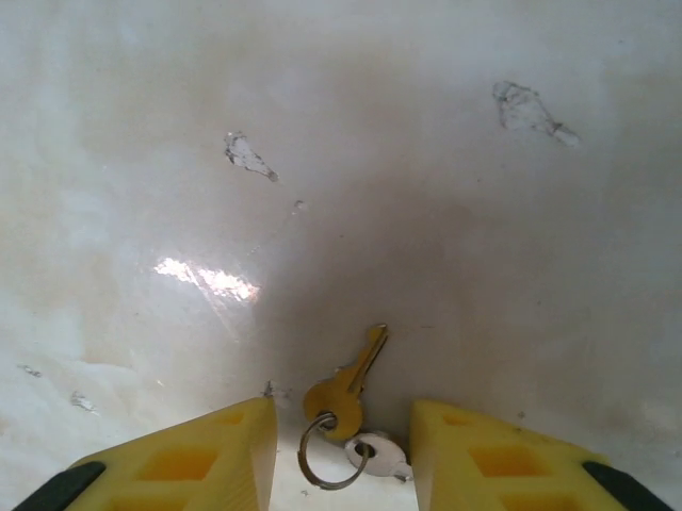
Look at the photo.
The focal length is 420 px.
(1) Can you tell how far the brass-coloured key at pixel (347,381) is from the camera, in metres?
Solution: Around 0.091 m.
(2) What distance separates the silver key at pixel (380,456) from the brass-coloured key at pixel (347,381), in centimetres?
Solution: approx 2.1 cm
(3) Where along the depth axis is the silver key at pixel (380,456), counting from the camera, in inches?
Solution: I'd estimate 3.8 in.
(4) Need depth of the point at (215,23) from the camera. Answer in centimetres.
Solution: I'd say 7.7 cm.
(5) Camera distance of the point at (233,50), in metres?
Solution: 0.078 m or so.
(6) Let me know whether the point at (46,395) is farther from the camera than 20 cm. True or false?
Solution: false
